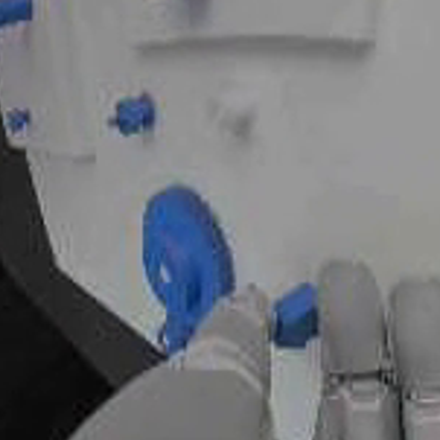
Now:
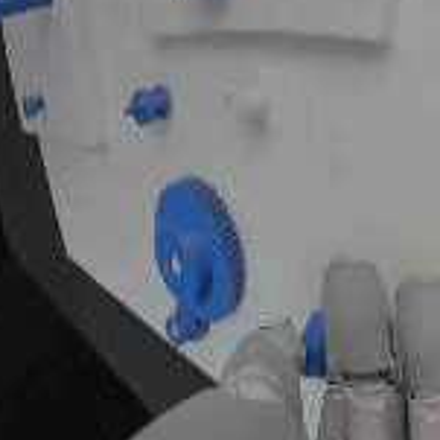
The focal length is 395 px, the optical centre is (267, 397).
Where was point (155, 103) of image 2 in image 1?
[140, 112]
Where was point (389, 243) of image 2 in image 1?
[378, 245]
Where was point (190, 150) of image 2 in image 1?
[176, 158]
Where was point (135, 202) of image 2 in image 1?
[123, 213]
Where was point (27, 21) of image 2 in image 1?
[9, 36]
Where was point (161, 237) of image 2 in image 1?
[149, 247]
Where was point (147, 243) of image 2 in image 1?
[136, 253]
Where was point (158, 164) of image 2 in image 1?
[145, 174]
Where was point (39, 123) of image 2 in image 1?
[25, 138]
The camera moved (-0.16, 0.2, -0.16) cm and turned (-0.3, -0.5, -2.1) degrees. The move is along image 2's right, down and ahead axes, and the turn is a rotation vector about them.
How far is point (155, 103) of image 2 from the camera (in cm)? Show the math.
Match in image 1: (140, 112)
Lens distortion: too large to triangulate
Estimated depth ≈ 15.6 cm
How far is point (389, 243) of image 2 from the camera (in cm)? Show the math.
Match in image 1: (378, 245)
Lens distortion: too large to triangulate
Estimated depth ≈ 12.4 cm
